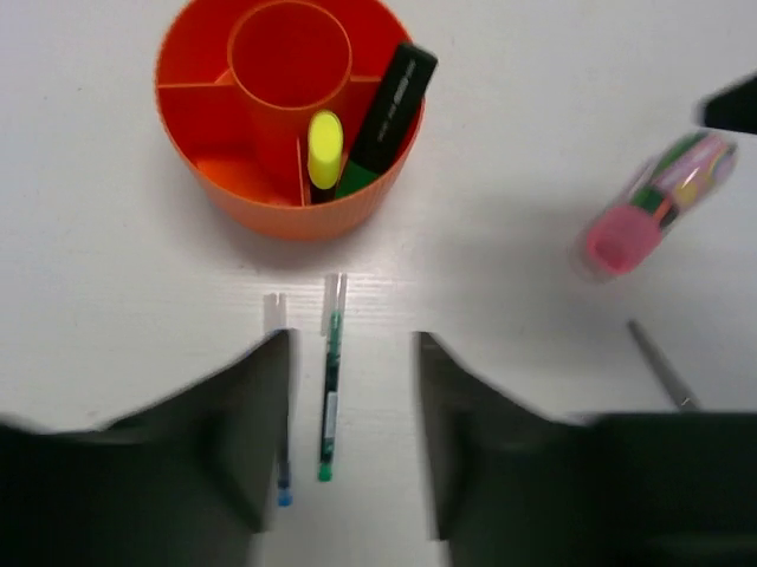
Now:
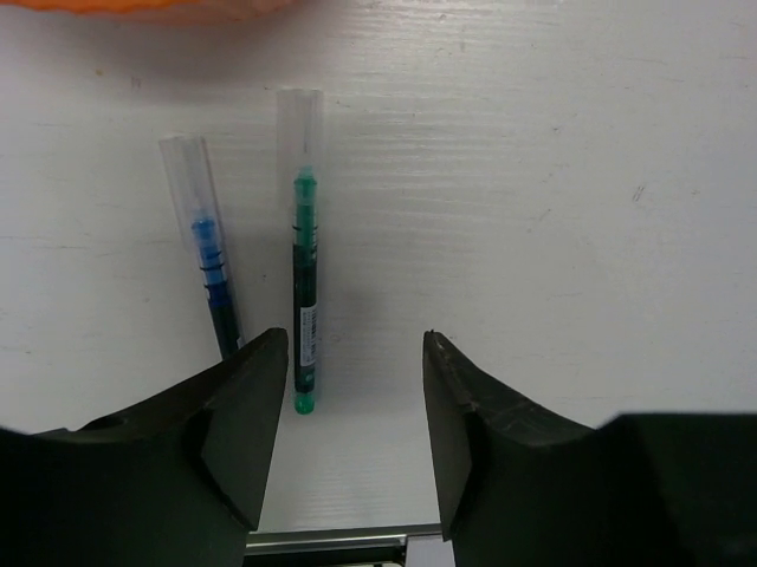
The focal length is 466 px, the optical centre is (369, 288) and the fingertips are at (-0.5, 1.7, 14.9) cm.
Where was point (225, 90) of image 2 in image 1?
[300, 275]
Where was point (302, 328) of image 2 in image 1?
[328, 407]
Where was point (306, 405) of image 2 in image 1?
[327, 474]
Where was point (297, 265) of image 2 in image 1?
[328, 365]
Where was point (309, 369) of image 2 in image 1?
[330, 440]
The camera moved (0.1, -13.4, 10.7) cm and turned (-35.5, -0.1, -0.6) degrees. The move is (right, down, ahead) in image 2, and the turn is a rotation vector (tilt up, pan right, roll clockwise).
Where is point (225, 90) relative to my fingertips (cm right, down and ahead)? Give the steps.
In image 1: (300, 275)
Lens distortion: small
Without the rotation = (300, 275) rotated by (35.5, 0.1, 0.6) degrees = (285, -65)
Shift in y = -65 - 90 = -155 px
Pixels from centre = -65 - 288 = -353 px
Depth = (focal length * move down - pixels from centre * move ahead) / shift = (466 * (-13.4) - (-353) * 10.7) / (-155) = (-6244.4 - (-3777.1)) / (-155) = -2467.3 / (-155) = 15.9 cm
Right of the camera = (x - centre x) * depth / focal length = (225 - 369) * 15.9 / 466 = -4.9 cm
Down from the camera = (y - centre y) * depth / focal length = (90 - 288) * 15.9 / 466 = -6.8 cm
From the fingertips = (right, down, depth) - fingertips = (-4.9, -6.8, 15.9) - (-0.5, 1.7, 14.9) = (-4.4, -8.5, 1.0) cm
Is that point where the fingertips would close? no
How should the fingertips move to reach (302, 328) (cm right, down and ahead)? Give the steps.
In image 1: (328, 407)
Lens distortion: small
Without the rotation = (328, 407) rotated by (35.5, 0.1, 0.6) degrees = (328, 107)
Shift in y = 107 - 328 = -221 px
Pixels from centre = 107 - 288 = -181 px
Depth = (focal length * move down - pixels from centre * move ahead) / shift = (466 * (-13.4) - (-181) * 10.7) / (-221) = (-6244.4 - (-1936.7)) / (-221) = -4307.7 / (-221) = 19.5 cm
Right of the camera = (x - centre x) * depth / focal length = (302 - 369) * 19.5 / 466 = -2.8 cm
Down from the camera = (y - centre y) * depth / focal length = (328 - 288) * 19.5 / 466 = 1.7 cm
From the fingertips = (right, down, depth) - fingertips = (-2.8, 1.7, 19.5) - (-0.5, 1.7, 14.9) = (-2.3, 0.0, 4.6) cm
Is that point where the fingertips would close? no
